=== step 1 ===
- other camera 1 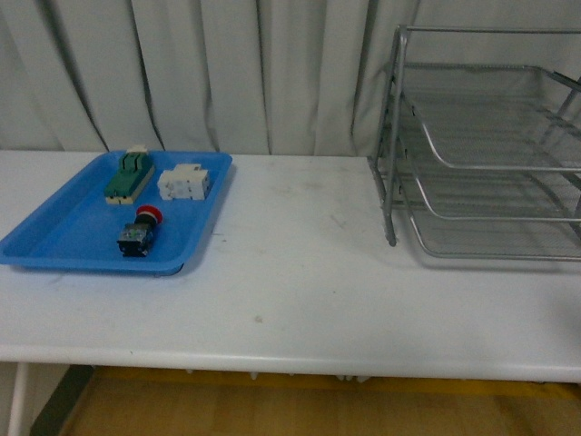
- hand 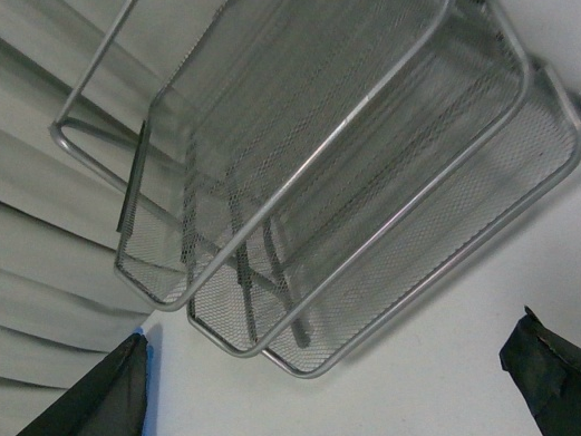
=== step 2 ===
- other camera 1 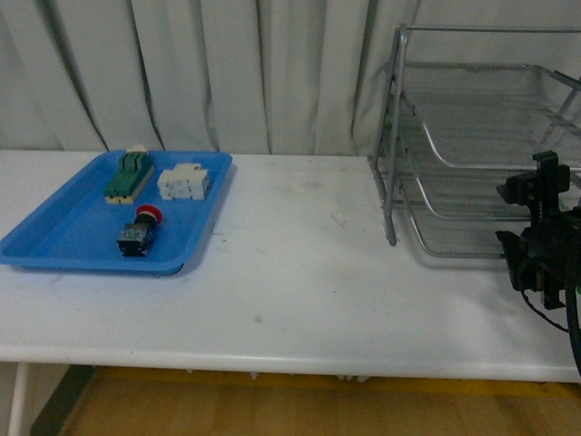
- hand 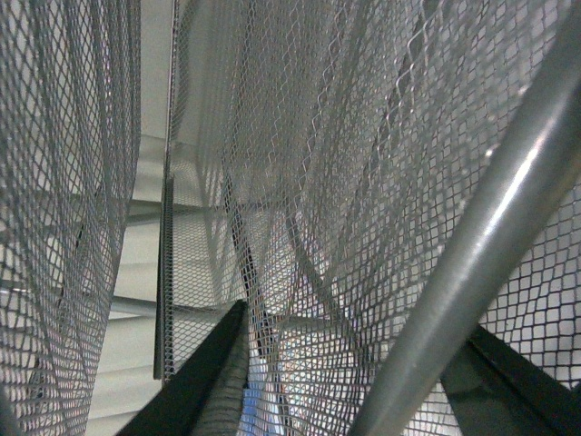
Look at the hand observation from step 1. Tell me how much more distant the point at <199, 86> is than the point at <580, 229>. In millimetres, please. Close to 284 millimetres.
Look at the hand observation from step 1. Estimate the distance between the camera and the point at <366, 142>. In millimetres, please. The depth is 478 millimetres.
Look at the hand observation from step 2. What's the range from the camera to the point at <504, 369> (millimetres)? Close to 73 millimetres.
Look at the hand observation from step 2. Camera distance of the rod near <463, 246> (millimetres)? It's roughly 75 millimetres from the lens.
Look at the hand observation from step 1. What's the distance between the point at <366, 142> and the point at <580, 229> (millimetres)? Roughly 238 millimetres.
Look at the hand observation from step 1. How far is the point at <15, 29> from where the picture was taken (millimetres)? About 434 millimetres from the camera.
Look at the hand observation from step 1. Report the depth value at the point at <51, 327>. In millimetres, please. Roughly 694 millimetres from the viewpoint.
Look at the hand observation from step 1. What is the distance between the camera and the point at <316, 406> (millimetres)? Close to 368 millimetres.
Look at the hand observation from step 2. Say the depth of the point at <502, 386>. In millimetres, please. Roughly 74 millimetres from the viewpoint.
